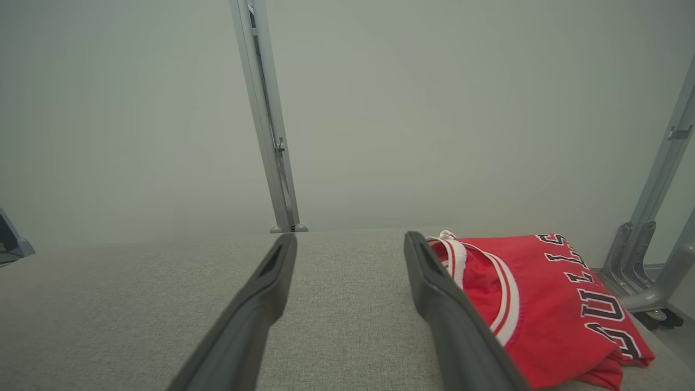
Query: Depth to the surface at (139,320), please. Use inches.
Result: 12.7 in
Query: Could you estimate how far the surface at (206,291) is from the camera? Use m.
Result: 0.365 m
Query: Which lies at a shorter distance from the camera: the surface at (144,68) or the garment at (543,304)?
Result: The garment at (543,304)
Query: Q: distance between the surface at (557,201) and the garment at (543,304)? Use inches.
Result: 24.8 in
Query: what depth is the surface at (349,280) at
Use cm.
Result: 36.6 cm
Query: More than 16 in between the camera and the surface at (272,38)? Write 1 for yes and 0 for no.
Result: 1
